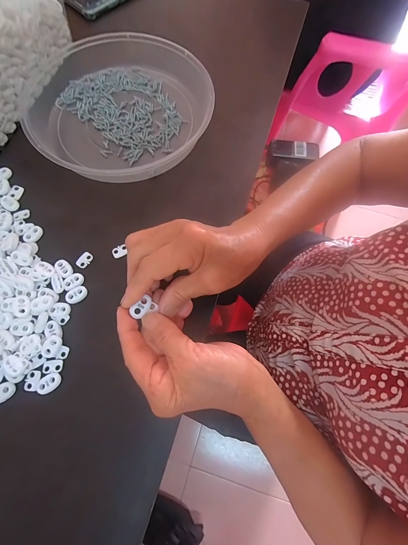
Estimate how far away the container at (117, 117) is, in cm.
33.8
